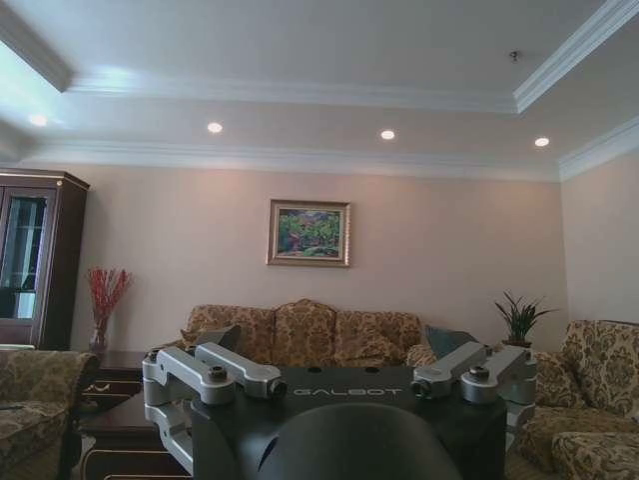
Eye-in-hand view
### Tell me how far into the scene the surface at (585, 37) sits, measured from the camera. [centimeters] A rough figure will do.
Roughly 229 centimeters

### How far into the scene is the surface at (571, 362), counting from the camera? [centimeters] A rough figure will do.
Roughly 250 centimeters

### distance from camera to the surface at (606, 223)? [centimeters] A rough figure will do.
Roughly 340 centimeters

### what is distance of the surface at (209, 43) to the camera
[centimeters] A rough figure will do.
Roughly 248 centimeters

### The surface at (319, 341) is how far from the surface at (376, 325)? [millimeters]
Roughly 509 millimeters

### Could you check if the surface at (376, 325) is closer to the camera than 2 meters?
No

